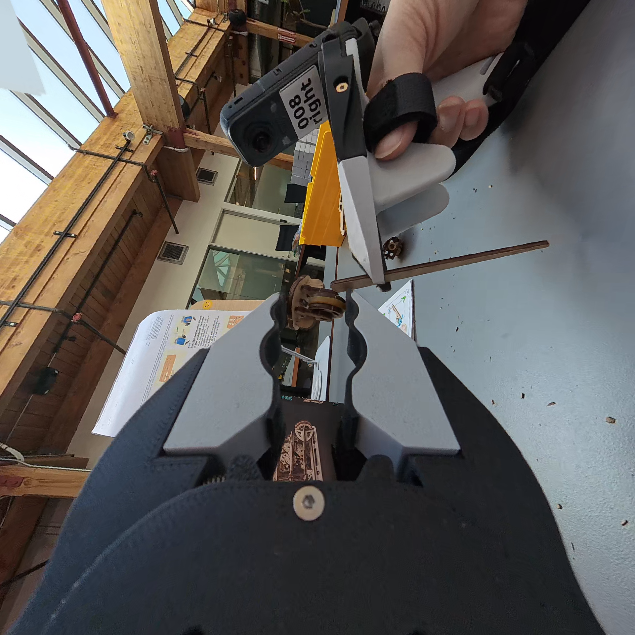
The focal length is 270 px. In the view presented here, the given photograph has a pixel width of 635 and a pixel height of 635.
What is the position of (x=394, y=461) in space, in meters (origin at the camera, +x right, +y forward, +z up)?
(0.018, 0.064, -0.035)

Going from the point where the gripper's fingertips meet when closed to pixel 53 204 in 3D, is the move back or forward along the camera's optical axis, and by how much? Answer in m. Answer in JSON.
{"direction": "forward", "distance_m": 3.194}

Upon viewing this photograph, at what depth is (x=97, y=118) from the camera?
420.8cm

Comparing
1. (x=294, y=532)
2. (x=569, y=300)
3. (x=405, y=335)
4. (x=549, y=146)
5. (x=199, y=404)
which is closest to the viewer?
(x=294, y=532)

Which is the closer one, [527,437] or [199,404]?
[199,404]

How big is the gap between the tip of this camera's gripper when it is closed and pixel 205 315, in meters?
0.533

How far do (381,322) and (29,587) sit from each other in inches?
212.52

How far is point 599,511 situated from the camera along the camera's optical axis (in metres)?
0.099

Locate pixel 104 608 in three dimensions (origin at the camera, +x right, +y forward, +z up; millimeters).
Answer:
(-31, 39, -43)

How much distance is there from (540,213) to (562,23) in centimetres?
10.3

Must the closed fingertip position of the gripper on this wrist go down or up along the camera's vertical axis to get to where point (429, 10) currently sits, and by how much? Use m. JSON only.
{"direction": "up", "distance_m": 0.140}

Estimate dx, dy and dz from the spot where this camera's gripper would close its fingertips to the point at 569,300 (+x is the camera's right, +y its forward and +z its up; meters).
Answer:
(0.115, -0.032, -0.007)

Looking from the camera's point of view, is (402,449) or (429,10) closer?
(402,449)

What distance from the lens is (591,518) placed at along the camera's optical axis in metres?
0.101

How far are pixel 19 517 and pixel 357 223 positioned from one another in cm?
499.7

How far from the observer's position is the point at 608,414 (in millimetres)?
101

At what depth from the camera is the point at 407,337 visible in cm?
9.9

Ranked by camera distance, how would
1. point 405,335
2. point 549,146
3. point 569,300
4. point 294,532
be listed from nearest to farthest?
point 294,532, point 405,335, point 569,300, point 549,146

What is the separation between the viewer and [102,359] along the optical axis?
3.829 meters

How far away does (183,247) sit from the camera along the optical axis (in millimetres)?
4899

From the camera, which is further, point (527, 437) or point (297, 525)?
point (527, 437)

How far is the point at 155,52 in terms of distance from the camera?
3369 mm

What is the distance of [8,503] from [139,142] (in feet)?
15.987

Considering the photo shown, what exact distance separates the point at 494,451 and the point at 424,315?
0.186m

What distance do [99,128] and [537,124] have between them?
5874 millimetres

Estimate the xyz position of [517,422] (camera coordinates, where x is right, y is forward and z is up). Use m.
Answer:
(0.102, 0.136, -0.054)

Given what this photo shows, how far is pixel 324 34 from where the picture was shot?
18.0cm
